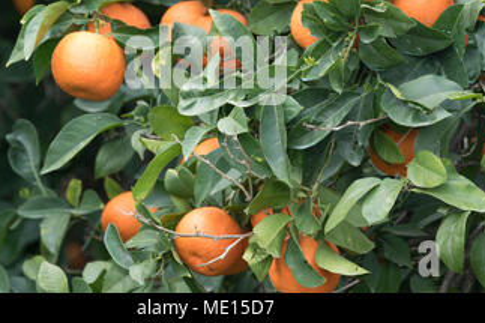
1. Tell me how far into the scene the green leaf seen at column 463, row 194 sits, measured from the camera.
I'd say 4.0ft.
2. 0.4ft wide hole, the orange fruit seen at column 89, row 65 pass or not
Yep
